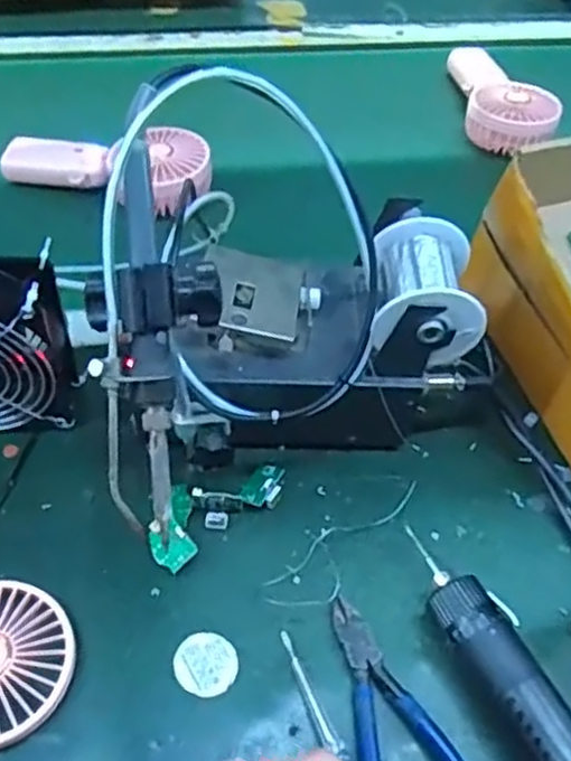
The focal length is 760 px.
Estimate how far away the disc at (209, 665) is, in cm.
42.3
